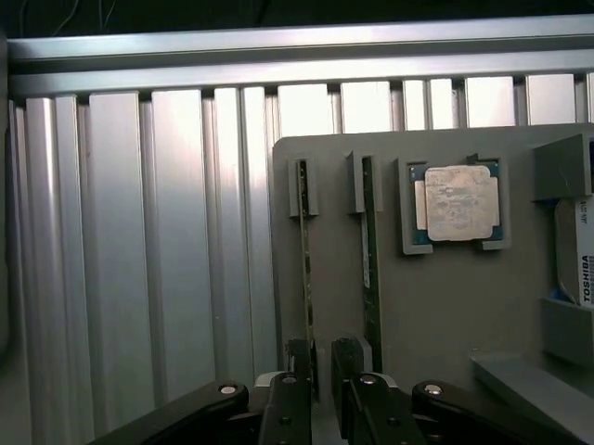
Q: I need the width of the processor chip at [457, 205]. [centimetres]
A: 4.3 centimetres
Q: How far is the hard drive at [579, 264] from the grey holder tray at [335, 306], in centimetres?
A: It's about 13.8 centimetres.
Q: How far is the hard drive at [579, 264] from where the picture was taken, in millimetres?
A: Somewhere near 200 millimetres.
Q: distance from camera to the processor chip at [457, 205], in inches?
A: It's about 8.3 inches away.
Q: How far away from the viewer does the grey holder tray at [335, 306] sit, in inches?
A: It's 8.8 inches away.
